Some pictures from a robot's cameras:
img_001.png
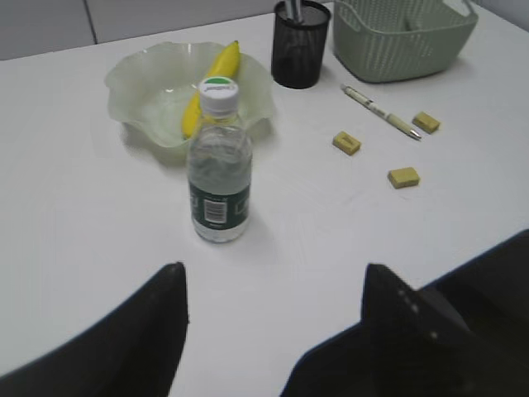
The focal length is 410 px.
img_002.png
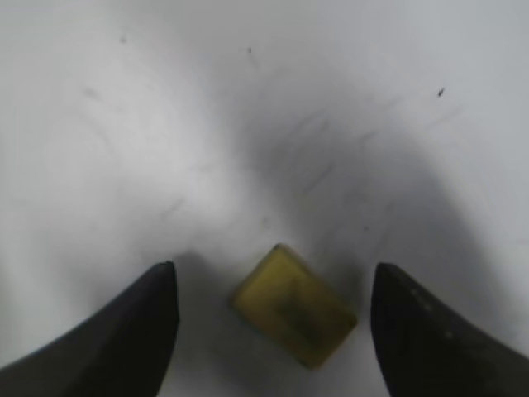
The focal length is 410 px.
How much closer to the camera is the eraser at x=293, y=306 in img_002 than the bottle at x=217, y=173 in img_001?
226 millimetres.
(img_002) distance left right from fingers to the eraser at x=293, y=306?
6 millimetres right.
